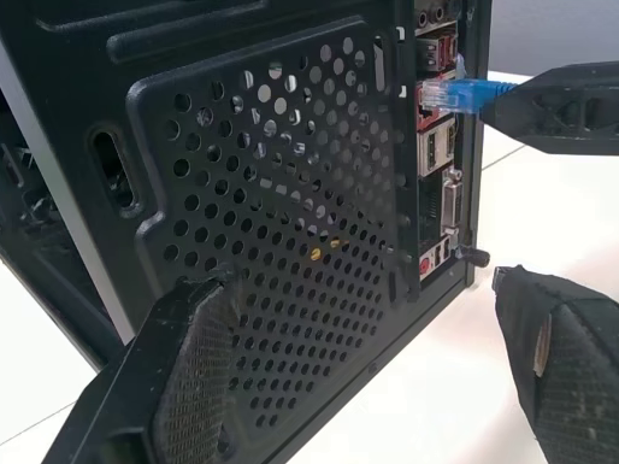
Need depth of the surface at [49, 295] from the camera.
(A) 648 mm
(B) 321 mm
(B) 321 mm
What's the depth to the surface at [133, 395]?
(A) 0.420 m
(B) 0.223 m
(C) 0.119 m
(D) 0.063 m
(D) 0.063 m
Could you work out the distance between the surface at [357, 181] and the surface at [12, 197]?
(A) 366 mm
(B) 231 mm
(A) 366 mm
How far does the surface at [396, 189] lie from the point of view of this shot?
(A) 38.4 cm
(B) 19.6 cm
(B) 19.6 cm
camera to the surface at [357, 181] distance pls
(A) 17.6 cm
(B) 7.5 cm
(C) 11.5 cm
(A) 17.6 cm
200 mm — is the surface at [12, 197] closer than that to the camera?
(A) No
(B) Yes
(A) No
